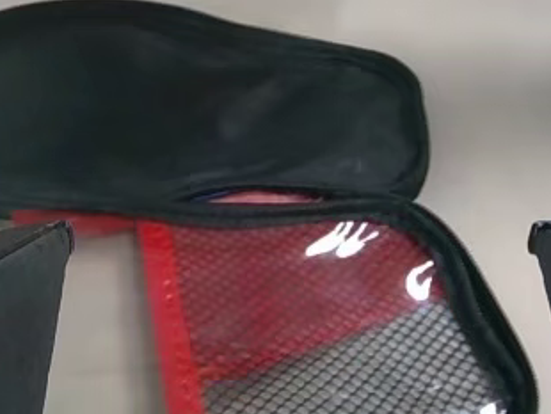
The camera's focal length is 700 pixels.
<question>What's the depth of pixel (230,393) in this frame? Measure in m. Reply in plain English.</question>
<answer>Measured from the camera, pixel (230,393) is 0.226 meters away.</answer>
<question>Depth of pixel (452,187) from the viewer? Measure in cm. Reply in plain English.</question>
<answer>From the viewpoint of this photo, pixel (452,187) is 30.1 centimeters away.</answer>
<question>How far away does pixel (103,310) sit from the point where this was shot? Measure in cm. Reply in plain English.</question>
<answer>The distance from the camera to pixel (103,310) is 26.5 centimeters.</answer>
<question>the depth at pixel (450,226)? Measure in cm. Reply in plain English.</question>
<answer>The range from the camera to pixel (450,226) is 28.6 centimeters.</answer>
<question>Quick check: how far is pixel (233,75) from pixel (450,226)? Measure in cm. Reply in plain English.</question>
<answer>The distance from pixel (233,75) to pixel (450,226) is 13.6 centimeters.</answer>
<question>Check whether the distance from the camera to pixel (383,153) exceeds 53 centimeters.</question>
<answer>no</answer>
